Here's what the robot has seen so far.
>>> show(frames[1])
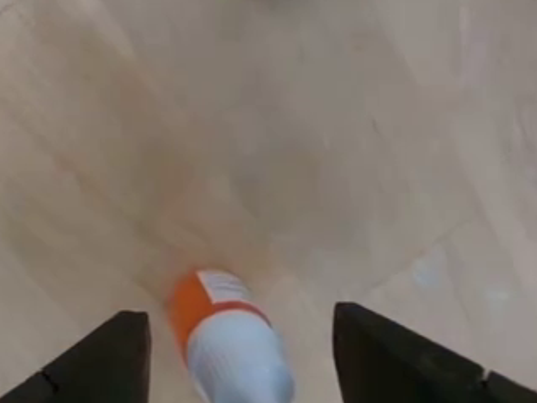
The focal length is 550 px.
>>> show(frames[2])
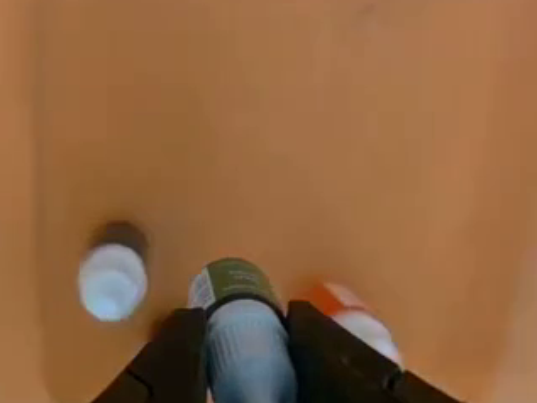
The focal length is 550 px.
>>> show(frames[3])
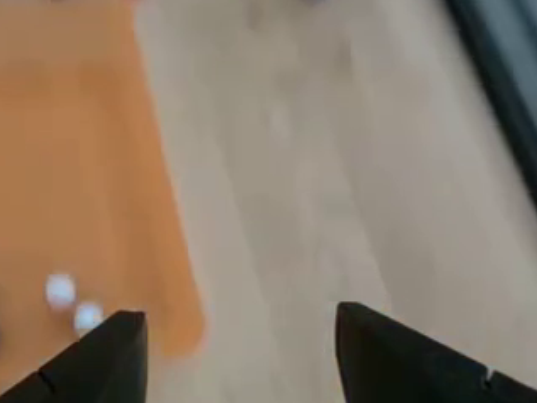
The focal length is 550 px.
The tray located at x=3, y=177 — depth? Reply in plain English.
Measured from the camera, the tray located at x=3, y=177 is 37.4 centimeters away.
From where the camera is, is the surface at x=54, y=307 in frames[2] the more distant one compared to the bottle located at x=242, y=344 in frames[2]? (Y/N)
Y
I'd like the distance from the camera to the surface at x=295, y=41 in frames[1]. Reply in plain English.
Relative to the camera, the surface at x=295, y=41 in frames[1] sits at a depth of 11.7 centimeters.
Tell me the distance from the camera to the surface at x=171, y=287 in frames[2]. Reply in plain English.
The camera sees the surface at x=171, y=287 in frames[2] at a depth of 17.6 centimeters.
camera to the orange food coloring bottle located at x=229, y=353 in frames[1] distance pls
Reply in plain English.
The estimated depth of the orange food coloring bottle located at x=229, y=353 in frames[1] from the camera is 9.3 centimeters.
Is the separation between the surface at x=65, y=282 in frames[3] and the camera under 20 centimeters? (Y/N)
N
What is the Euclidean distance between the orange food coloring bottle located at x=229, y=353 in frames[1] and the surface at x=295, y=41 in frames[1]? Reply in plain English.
The surface at x=295, y=41 in frames[1] lies at a distance from the orange food coloring bottle located at x=229, y=353 in frames[1] of about 6.5 centimeters.
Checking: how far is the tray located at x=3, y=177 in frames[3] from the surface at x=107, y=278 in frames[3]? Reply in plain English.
The distance from the tray located at x=3, y=177 in frames[3] to the surface at x=107, y=278 in frames[3] is 10.8 centimeters.
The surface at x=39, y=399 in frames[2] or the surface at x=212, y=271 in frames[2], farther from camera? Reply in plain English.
Between the surface at x=212, y=271 in frames[2] and the surface at x=39, y=399 in frames[2], the one that lies farther from the camera is the surface at x=39, y=399 in frames[2].
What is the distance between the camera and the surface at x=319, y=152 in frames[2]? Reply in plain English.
From the lens, the surface at x=319, y=152 in frames[2] is about 17.4 centimeters away.
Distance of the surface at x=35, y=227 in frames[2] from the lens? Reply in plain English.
From the lens, the surface at x=35, y=227 in frames[2] is about 16.3 centimeters away.
